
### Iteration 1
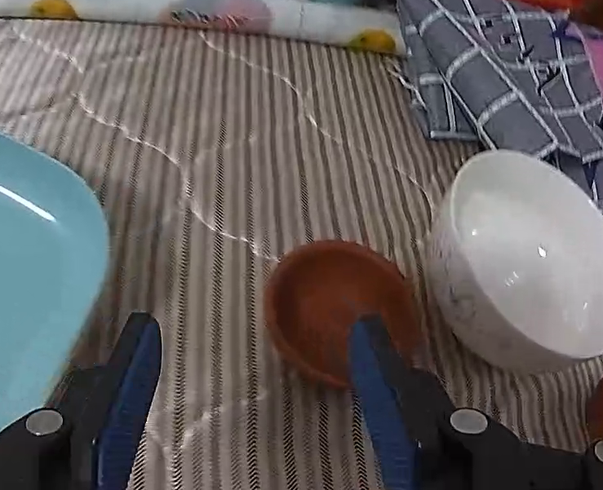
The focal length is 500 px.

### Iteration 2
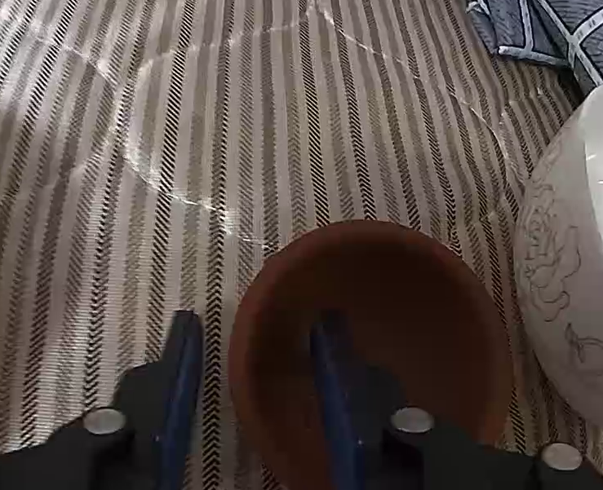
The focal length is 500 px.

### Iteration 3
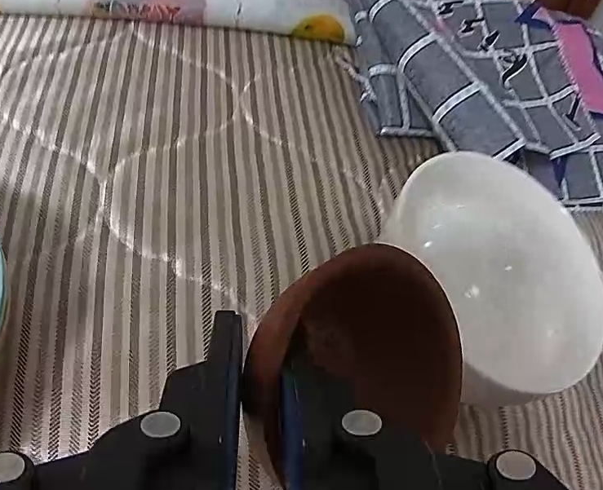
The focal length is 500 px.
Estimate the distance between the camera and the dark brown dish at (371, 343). roughly 13.5cm
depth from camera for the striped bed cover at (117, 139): roughly 25.5cm
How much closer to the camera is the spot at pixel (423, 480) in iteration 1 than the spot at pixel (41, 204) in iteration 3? 14.9cm
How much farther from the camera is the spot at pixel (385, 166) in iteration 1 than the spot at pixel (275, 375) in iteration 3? 21.9cm
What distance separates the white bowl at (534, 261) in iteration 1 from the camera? roughly 27.2cm
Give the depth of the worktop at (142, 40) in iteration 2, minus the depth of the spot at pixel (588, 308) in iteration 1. -7.8cm
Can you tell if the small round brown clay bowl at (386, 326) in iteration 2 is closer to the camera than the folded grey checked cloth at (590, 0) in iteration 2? yes
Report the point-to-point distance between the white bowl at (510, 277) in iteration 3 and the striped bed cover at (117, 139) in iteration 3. roughly 22.5cm
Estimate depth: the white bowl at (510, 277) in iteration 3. roughly 25.4cm
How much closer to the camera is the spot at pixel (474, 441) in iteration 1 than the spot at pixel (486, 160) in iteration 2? 11.4cm
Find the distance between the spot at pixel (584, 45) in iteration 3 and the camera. roughly 36.1cm
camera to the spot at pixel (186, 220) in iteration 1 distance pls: roughly 25.7cm
